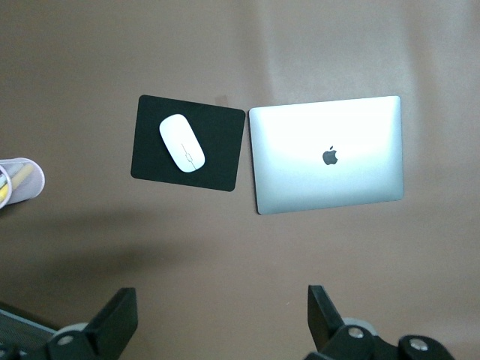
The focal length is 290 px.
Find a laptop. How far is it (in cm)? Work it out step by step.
Location: (331, 154)
Opposite edges: (253, 161), (401, 148)
Span in the image = √((401 - 253)² + (161 - 148)²) = 149 px
Real span ≈ 30.3 cm
Depth = focal length · real span / span in the image = 290 · 30.3 / 149 = 59.0 cm
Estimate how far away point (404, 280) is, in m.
0.623
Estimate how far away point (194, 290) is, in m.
0.602
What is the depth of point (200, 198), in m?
0.581
